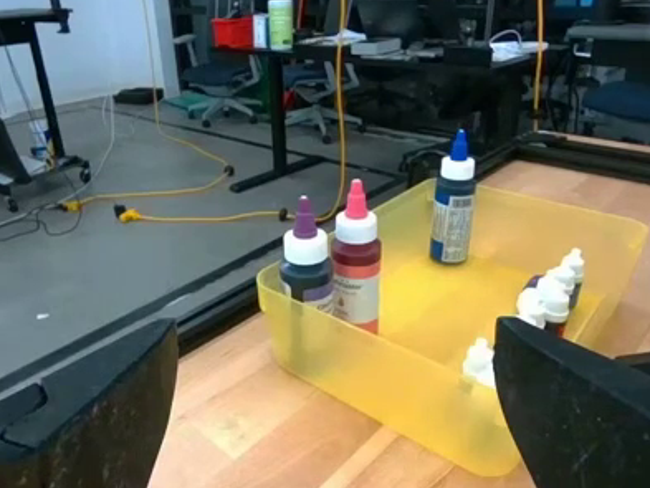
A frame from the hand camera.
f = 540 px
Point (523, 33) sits 101.5 in from the camera.
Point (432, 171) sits 27.8 in from the camera.
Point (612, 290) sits 15.6 in from the camera.
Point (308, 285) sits 13.4 in from the camera.
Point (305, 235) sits 13.2 in from the camera.
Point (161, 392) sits 3.7 in from the camera.
